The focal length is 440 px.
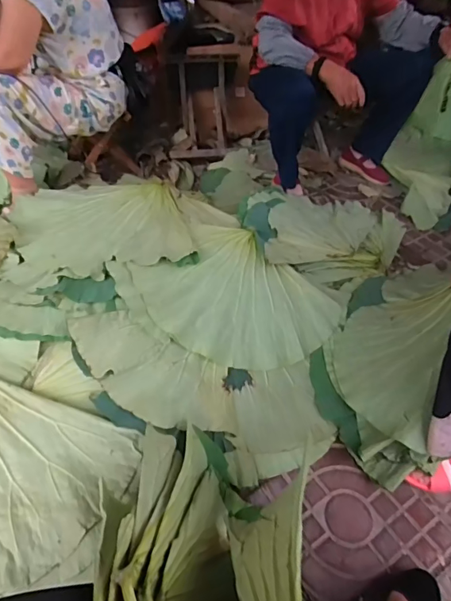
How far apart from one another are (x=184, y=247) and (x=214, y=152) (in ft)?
3.103

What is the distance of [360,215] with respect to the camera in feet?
5.054

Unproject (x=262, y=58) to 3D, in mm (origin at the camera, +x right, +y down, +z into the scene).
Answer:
(133, -861, 1551)

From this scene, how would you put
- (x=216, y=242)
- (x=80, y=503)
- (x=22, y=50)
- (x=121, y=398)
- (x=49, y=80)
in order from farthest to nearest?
1. (x=49, y=80)
2. (x=22, y=50)
3. (x=216, y=242)
4. (x=121, y=398)
5. (x=80, y=503)

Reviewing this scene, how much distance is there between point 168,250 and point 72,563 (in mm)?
670

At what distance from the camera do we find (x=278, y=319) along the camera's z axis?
1.123 meters

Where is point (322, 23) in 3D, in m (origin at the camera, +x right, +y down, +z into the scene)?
(0.344, -0.987, 1.550)

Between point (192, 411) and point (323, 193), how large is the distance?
1.183m

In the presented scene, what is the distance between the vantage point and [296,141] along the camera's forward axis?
160.0 cm

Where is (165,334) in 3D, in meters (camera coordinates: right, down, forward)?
(-0.138, 0.077, 1.008)

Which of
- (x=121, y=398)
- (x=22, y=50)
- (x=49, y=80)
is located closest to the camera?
(x=121, y=398)

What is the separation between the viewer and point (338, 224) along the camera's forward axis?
142.8cm

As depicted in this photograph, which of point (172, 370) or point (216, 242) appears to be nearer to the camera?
point (172, 370)

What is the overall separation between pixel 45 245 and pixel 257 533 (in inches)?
35.70

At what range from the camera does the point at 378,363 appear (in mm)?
1007

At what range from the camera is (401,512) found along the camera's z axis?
35.21 inches

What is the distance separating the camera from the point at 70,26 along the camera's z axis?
1373mm

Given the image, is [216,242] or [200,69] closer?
[216,242]

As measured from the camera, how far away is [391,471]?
89.7cm

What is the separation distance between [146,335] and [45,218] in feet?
1.924

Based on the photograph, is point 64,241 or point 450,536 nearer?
point 450,536

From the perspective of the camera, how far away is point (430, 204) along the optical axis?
1634 mm

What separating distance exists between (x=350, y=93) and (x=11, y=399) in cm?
129.7
